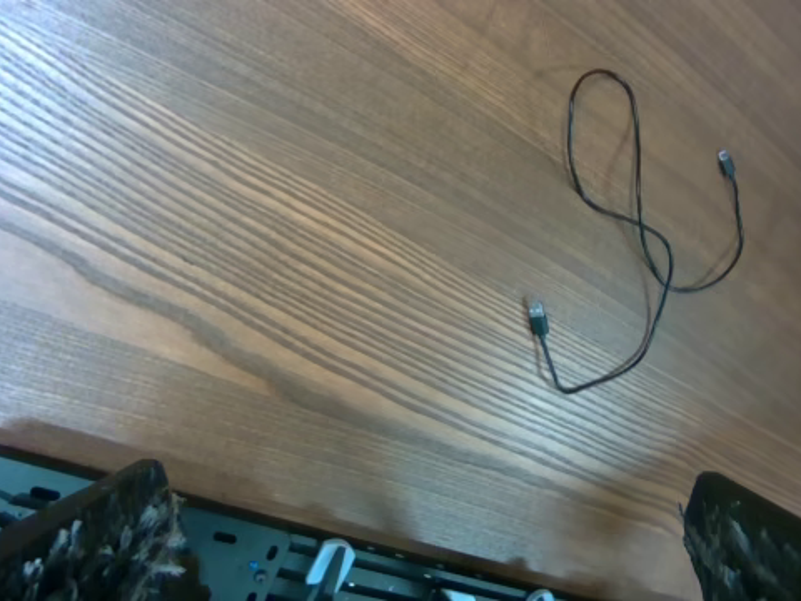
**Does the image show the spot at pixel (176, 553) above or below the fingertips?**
Below.

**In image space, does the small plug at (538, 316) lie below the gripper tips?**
No.

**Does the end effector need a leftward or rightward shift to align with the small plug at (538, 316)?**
right

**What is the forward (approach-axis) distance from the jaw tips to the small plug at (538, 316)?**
34.2 centimetres forward.

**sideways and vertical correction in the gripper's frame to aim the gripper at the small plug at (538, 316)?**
8.7 centimetres right and 14.4 centimetres down.

